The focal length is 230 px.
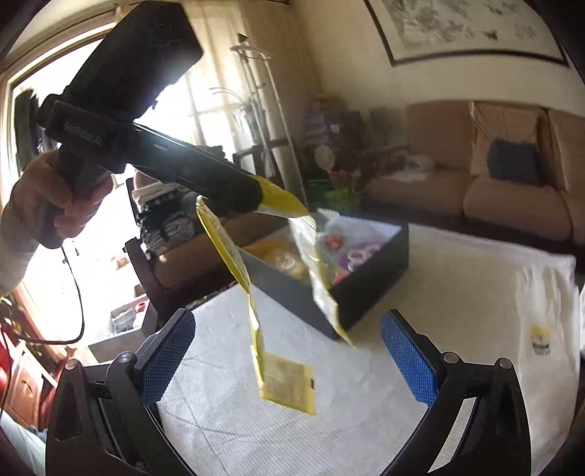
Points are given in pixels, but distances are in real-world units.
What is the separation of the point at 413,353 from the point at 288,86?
2252mm

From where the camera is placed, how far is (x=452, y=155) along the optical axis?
114.2 cm

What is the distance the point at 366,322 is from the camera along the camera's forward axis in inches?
15.56

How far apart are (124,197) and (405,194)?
2.29 metres

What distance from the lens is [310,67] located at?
6.048ft

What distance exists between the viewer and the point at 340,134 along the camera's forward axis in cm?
181.9

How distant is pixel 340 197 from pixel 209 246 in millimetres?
1006

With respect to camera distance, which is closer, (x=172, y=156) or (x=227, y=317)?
(x=172, y=156)

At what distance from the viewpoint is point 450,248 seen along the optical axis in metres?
0.49

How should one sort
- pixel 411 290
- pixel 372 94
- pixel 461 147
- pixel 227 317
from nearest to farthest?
pixel 411 290 → pixel 227 317 → pixel 461 147 → pixel 372 94

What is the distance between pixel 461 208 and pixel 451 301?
763 mm

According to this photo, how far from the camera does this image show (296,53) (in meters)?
1.72

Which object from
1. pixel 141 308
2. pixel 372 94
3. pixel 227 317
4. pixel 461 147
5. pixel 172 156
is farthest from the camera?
pixel 372 94

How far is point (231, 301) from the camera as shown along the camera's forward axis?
57.5 centimetres

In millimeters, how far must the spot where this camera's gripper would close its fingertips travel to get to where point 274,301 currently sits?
419

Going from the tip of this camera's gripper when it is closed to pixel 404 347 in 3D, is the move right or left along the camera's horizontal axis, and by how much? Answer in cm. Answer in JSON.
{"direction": "right", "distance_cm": 5.0}

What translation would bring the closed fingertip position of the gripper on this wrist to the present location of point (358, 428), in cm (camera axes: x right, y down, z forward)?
(9.5, 21.6, 8.8)

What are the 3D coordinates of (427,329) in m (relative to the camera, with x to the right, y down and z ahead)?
(0.252, 0.156, 0.327)

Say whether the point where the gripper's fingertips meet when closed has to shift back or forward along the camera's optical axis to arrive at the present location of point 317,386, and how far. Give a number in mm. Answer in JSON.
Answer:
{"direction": "forward", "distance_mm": 173}

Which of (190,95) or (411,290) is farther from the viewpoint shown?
(190,95)

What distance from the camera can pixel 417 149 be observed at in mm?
1395

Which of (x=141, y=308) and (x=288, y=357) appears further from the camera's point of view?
(x=141, y=308)

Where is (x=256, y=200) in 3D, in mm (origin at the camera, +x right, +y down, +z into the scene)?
(-17, -22, 116)

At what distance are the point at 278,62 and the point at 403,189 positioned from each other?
1661 mm

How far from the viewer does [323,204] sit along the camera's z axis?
6.139 ft

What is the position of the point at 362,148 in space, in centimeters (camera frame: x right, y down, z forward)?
(69.8, -88.8, 189.9)

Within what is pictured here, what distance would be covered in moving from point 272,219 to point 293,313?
2.565 feet
